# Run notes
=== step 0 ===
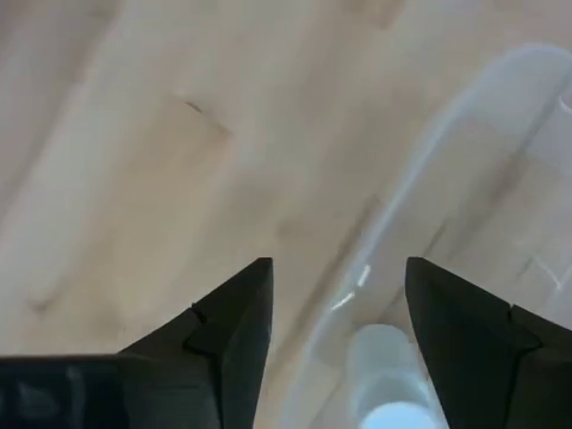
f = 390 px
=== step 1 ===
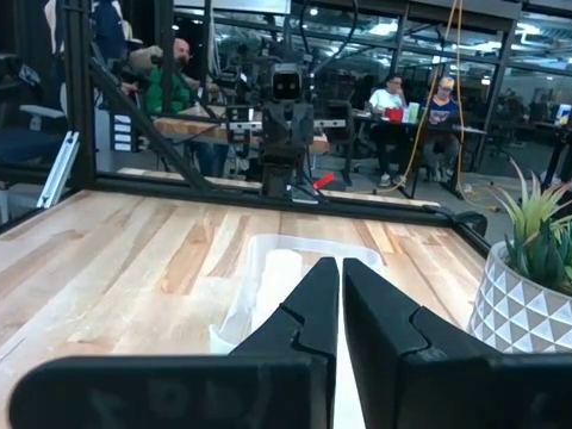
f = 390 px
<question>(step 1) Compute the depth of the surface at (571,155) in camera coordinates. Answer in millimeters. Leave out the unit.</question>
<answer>3148</answer>
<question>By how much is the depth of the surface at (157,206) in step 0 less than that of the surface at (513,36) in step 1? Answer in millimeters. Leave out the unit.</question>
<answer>3357</answer>
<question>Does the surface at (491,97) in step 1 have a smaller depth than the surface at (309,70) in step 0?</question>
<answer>no</answer>
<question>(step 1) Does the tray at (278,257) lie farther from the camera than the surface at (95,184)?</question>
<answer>no</answer>
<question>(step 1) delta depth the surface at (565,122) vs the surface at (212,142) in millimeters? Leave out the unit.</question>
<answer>1558</answer>
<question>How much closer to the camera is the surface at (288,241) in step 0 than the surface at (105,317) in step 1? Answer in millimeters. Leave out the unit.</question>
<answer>164</answer>
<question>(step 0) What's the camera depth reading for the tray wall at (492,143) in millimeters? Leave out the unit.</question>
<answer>212</answer>
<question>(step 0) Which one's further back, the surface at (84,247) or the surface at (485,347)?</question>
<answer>surface at (84,247)</answer>
